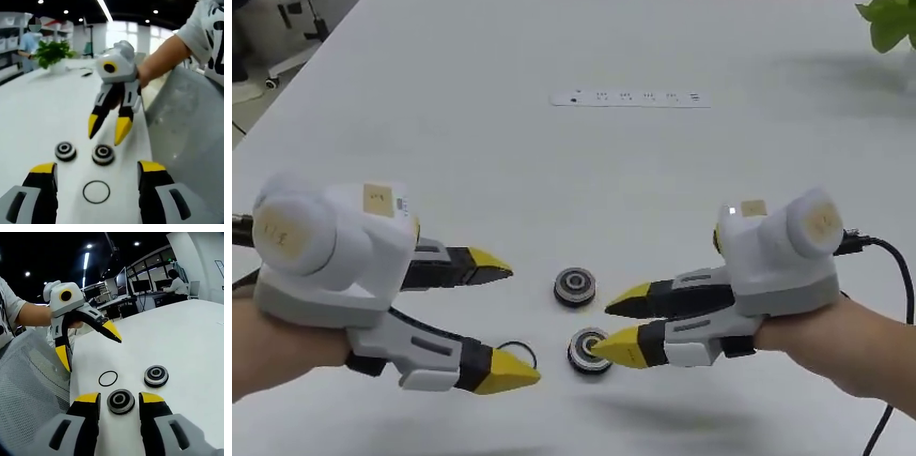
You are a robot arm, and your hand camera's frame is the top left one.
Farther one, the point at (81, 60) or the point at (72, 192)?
the point at (81, 60)

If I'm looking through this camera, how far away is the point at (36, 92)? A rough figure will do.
45cm

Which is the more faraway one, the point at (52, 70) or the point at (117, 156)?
the point at (52, 70)

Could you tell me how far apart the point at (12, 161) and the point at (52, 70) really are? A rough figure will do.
79cm

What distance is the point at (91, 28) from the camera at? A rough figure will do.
163cm

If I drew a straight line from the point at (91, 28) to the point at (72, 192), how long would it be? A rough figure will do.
233cm

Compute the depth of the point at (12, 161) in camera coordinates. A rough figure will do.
14cm

